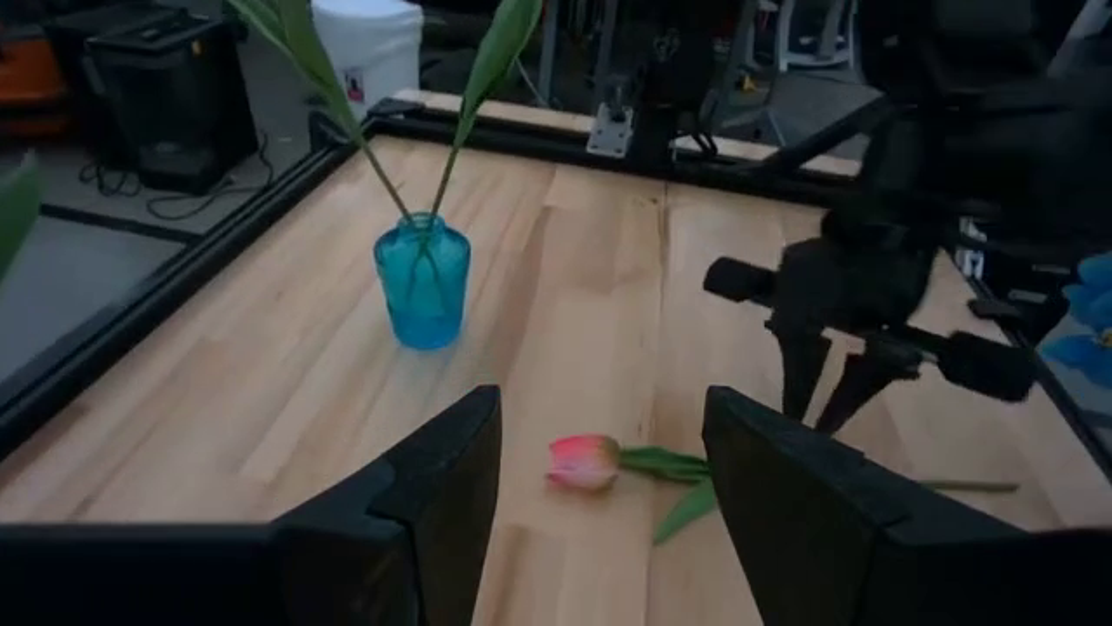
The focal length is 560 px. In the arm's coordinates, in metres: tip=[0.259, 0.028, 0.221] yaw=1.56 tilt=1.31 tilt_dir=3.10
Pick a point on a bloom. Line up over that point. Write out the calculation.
Bloom: at (584, 452)
Where the gripper would land: below the picture
Offset right in the picture ≈ 0.028 m
Offset up in the picture ≈ 0.170 m
Picture right, in the arm's axes = (cos(yaw), sin(yaw)) = (cos(1.56), sin(1.56)) = (0.011, 1.000)
Picture up, in the arm's axes = (-sin(yaw), cos(yaw)) = (-1.000, 0.011)
Move = offset right * picture right + offset up * picture up = 0.028 * (0.011, 1.000) + 0.170 * (-1.000, 0.011) = (-0.170, 0.030) m
Target = tip + move = (0.259, 0.028) + (-0.170, 0.030) = (0.089, 0.058) m
Length of the move = sqrt((-0.170)^2 + 0.030^2) = 0.173 m
Lined up before the move (within 0.02 m)? 0.173 >= 0.02, so no
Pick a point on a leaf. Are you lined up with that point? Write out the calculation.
Leaf: at (697, 503)
Where the gripper would land: below the picture
Offset right in the picture ≈ 0.101 m
Offset up in the picture ≈ 0.147 m
Picture right, in the arm's axes = (cos(yaw), sin(yaw)) = (cos(1.56), sin(1.56)) = (0.011, 1.000)
Picture up, in the arm's axes = (-sin(yaw), cos(yaw)) = (-1.000, 0.011)
Move = offset right * picture right + offset up * picture up = 0.101 * (0.011, 1.000) + 0.147 * (-1.000, 0.011) = (-0.146, 0.103) m
Target = tip + move = (0.259, 0.028) + (-0.146, 0.103) = (0.113, 0.131) m
Length of the move = sqrt((-0.146)^2 + 0.103^2) = 0.179 m
Lined up (within 0.02 m)? 0.179 >= 0.02, so no
